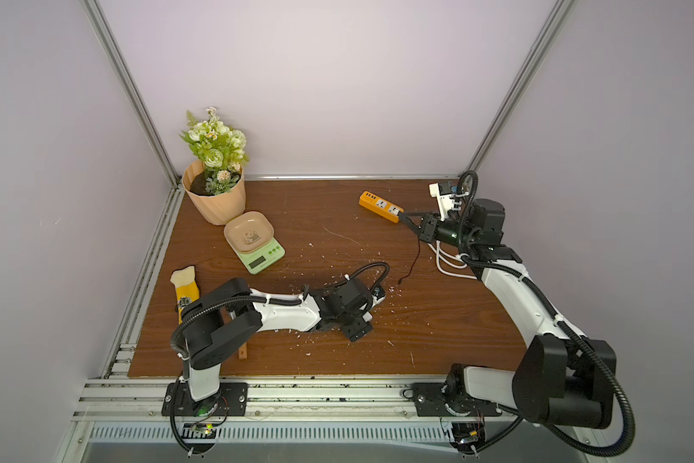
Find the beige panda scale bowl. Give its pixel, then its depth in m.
(249, 231), 1.029 m
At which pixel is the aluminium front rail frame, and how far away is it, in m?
(270, 399), 0.766 m
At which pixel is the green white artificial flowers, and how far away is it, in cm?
(221, 149), 94.0 cm
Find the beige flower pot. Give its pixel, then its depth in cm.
(229, 207), 99.2 cm
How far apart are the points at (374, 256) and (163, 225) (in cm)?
76.7
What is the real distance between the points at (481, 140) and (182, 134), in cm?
103.9
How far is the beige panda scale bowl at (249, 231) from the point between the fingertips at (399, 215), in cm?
49.4
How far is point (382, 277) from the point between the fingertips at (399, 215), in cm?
16.8
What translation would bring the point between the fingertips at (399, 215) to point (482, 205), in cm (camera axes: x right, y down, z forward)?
12.4, -2.7, -15.3
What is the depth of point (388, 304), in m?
0.903
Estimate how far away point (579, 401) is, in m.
0.415
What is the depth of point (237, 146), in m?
0.951
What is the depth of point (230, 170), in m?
1.024
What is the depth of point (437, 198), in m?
0.721
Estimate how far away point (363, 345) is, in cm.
83.3
